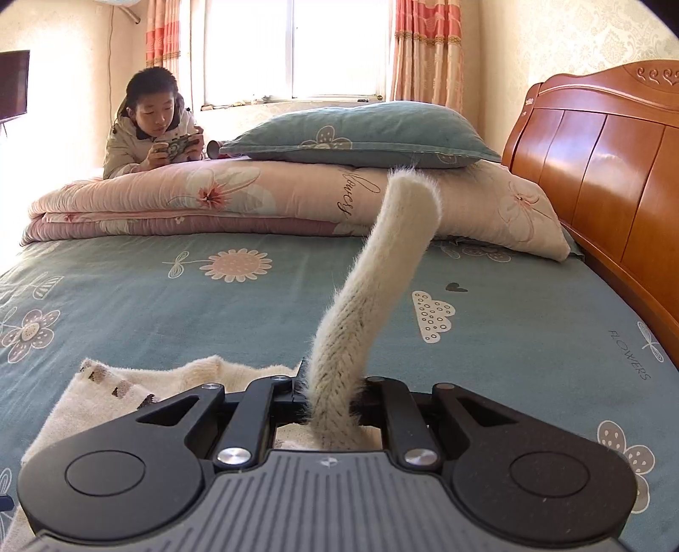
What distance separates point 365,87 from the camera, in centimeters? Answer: approx. 194.5 cm
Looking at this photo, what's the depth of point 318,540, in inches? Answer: approx. 1.4 in
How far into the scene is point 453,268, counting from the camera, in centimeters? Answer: approx. 61.1 cm
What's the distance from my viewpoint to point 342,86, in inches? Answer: approx. 77.1 in
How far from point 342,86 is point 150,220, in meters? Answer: approx. 1.858 m
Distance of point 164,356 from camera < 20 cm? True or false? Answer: false
